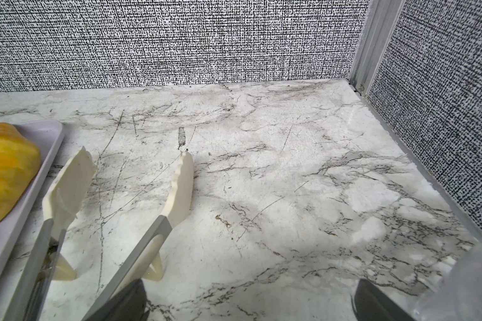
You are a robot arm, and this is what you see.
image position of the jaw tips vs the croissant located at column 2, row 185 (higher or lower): lower
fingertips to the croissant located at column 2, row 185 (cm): 25.9
